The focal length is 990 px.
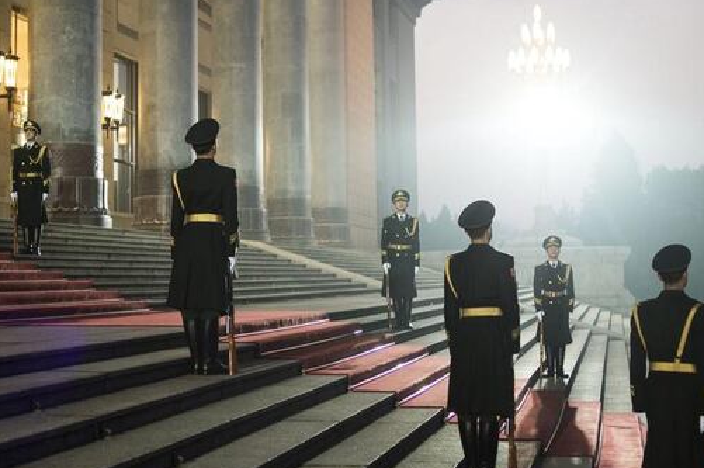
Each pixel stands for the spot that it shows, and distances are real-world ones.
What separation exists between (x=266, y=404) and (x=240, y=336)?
123 inches

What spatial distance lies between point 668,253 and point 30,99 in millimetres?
14997

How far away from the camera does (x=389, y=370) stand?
37.2 ft

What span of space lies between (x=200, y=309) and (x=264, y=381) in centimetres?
94

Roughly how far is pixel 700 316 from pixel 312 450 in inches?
109

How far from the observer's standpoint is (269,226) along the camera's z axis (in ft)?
98.1

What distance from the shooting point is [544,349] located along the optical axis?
13.9 m

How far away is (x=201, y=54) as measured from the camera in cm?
3304

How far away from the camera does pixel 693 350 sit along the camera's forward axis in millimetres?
6169

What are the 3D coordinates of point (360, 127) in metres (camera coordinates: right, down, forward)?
(0.36, -4.53, 42.09)

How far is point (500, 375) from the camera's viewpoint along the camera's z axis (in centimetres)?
701

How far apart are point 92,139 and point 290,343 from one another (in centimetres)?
953

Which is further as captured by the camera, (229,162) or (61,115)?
(229,162)

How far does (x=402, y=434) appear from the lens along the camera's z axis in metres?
7.91

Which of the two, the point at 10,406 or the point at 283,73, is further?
the point at 283,73

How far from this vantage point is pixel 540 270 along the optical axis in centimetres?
1407

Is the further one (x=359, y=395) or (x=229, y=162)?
(x=229, y=162)

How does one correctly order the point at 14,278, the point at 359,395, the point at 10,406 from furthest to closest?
the point at 14,278
the point at 359,395
the point at 10,406

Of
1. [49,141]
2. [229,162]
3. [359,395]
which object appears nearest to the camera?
[359,395]

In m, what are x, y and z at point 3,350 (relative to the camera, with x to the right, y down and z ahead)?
(-2.58, 0.86, 7.39)

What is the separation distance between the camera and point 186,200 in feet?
27.8

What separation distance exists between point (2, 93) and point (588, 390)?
14.7 meters

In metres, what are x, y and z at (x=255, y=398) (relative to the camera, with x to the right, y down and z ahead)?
(-0.77, 1.30, 7.91)
